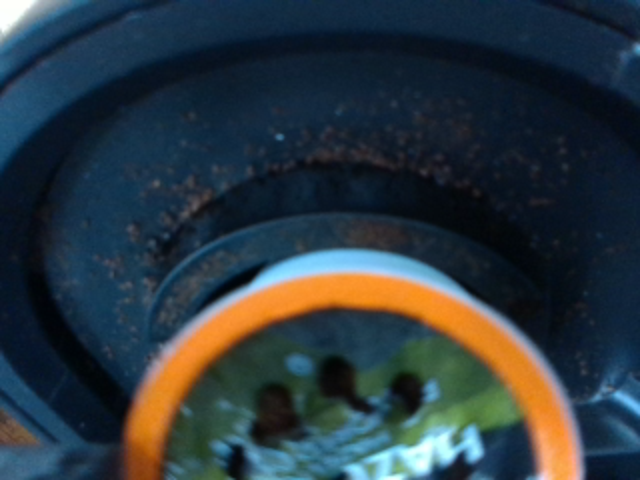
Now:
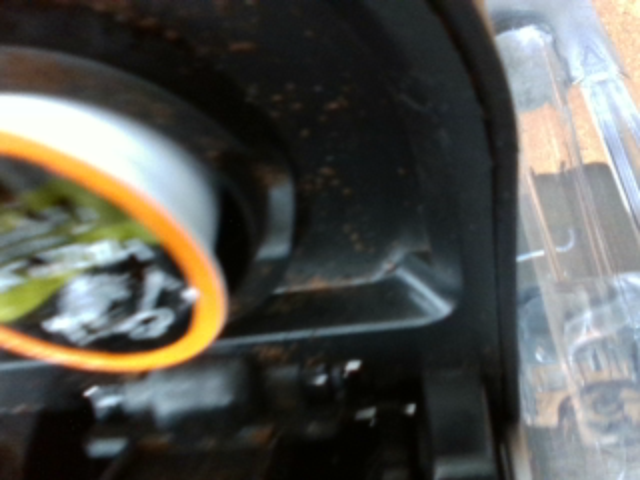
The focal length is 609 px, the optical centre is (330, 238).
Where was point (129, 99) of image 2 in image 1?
[451, 254]
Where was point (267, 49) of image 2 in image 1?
[565, 204]
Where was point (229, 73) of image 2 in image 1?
[520, 223]
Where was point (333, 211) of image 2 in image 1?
[570, 339]
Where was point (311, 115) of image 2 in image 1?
[583, 257]
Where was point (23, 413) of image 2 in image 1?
out of view
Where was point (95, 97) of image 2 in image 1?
[421, 253]
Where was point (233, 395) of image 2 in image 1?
out of view
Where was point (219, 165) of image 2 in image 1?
[508, 307]
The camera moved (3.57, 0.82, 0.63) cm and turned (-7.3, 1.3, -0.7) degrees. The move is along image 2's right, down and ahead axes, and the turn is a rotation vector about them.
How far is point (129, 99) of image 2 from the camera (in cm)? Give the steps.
In image 1: (451, 254)
Lens distortion: small
Without the rotation = (451, 254) rotated by (7.3, -1.3, 0.7) degrees = (437, 178)
Parallax in x = 437 - 129 = 308 px
Pixels from centre = 437 - 330 = 107 px
Depth = (focal length * move right - pixels from centre * move ahead) / parallax = (609 * 3.57 - 107 * 0.63) / 308 = (2174.13 - 67.41) / 308 = 2106.72 / 308 = 6.8 cm
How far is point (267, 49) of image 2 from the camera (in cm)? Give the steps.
In image 1: (565, 204)
Lens distortion: small
Without the rotation = (565, 204) rotated by (7.3, -1.3, 0.7) degrees = (554, 129)
Parallax in x = 554 - 267 = 287 px
Pixels from centre = 554 - 330 = 224 px
Depth = (focal length * move right - pixels from centre * move ahead) / parallax = (609 * 3.57 - 224 * 0.63) / 287 = (2174.13 - 141.12) / 287 = 2033.01 / 287 = 7.1 cm
